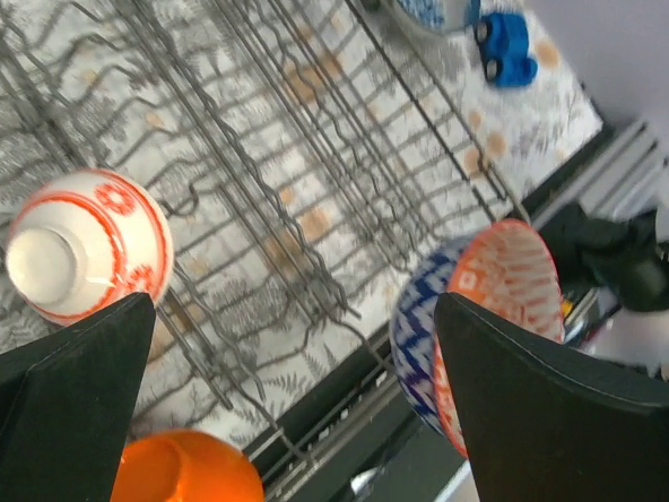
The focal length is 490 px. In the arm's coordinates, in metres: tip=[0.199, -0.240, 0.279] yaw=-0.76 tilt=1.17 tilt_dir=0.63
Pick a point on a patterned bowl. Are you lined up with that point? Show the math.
Patterned bowl: pixel (90, 253)
Going straight down, the gripper lands at: (166, 339)
Offset right in the image ~ -0.061 m
Offset up in the image ~ 0.044 m
Image right, in the arm's axes = (cos(yaw), sin(yaw)) = (cos(-0.76), sin(-0.76)) = (0.725, -0.689)
Image up, in the arm's axes = (-sin(yaw), cos(yaw)) = (0.689, 0.725)
Move = offset right * image right + offset up * image up = -0.061 * (0.725, -0.689) + 0.044 * (0.689, 0.725) = (-0.014, 0.074) m
Target = tip + move = (0.199, -0.240) + (-0.014, 0.074) = (0.185, -0.166) m
Length of the move = sqrt((-0.014)**2 + 0.074**2) = 0.075 m
Lined up (within 0.02 m)? 0.075 >= 0.02, so no
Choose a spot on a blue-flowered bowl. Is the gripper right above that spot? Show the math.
Blue-flowered bowl: pixel (413, 320)
Going straight down, the gripper lands at: (166, 339)
Offset right in the image ~ 0.077 m
Offset up in the image ~ 0.000 m
Image right, in the arm's axes = (cos(yaw), sin(yaw)) = (cos(-0.76), sin(-0.76)) = (0.725, -0.689)
Image up, in the arm's axes = (-sin(yaw), cos(yaw)) = (0.689, 0.725)
Move = offset right * image right + offset up * image up = 0.077 * (0.725, -0.689) + 0.000 * (0.689, 0.725) = (0.056, -0.053) m
Target = tip + move = (0.199, -0.240) + (0.056, -0.053) = (0.255, -0.293) m
Length of the move = sqrt(0.056**2 + (-0.053)**2) = 0.077 m
Lined up (within 0.02 m)? 0.077 >= 0.02, so no
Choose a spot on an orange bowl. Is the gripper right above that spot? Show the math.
Orange bowl: pixel (180, 467)
Going straight down, the gripper lands at: (166, 339)
Offset right in the image ~ 0.000 m
Offset up in the image ~ -0.079 m
Image right, in the arm's axes = (cos(yaw), sin(yaw)) = (cos(-0.76), sin(-0.76)) = (0.725, -0.689)
Image up, in the arm's axes = (-sin(yaw), cos(yaw)) = (0.689, 0.725)
Move = offset right * image right + offset up * image up = 0.000 * (0.725, -0.689) + (-0.079) * (0.689, 0.725) = (-0.054, -0.057) m
Target = tip + move = (0.199, -0.240) + (-0.054, -0.057) = (0.145, -0.297) m
Length of the move = sqrt((-0.054)**2 + (-0.057)**2) = 0.079 m
Lined up (within 0.02 m)? 0.079 >= 0.02, so no
